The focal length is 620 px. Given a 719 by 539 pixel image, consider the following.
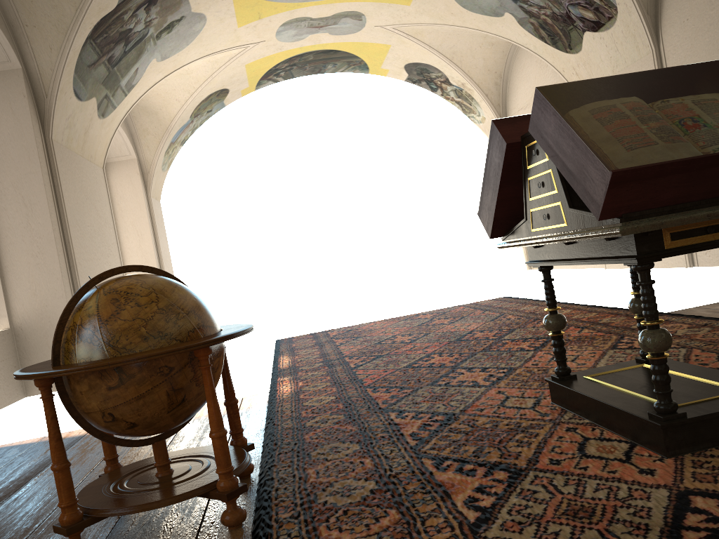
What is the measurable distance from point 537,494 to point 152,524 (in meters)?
2.08

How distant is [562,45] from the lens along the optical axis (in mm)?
14159

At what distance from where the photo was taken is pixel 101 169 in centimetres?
1342

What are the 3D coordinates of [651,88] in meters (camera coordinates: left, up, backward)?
(-1.50, 0.99, -3.19)

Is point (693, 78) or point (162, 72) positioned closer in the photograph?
point (693, 78)

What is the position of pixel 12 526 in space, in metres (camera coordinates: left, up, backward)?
(2.14, -1.51, -3.83)

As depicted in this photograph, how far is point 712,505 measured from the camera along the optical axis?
2.50 meters

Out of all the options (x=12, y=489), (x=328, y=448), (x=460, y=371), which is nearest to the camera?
(x=328, y=448)

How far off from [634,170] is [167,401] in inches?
98.0

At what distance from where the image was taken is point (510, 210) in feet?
13.8

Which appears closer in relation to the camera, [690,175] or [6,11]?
[690,175]

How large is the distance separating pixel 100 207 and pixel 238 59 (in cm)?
635

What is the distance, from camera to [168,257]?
19.6 m

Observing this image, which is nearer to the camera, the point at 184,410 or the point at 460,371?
the point at 184,410

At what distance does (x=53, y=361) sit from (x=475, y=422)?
2.61m

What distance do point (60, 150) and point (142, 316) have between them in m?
9.15

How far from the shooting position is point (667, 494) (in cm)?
266

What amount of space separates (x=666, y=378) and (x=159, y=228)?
1759 cm

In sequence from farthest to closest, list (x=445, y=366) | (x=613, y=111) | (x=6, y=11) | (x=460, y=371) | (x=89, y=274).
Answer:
(x=89, y=274)
(x=6, y=11)
(x=445, y=366)
(x=460, y=371)
(x=613, y=111)

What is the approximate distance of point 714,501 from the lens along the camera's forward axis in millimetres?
2524

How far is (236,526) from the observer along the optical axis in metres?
3.17

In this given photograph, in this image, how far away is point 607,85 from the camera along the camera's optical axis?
3.23 m

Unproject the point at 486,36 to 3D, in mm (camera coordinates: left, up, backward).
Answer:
(-3521, 6813, -17298)
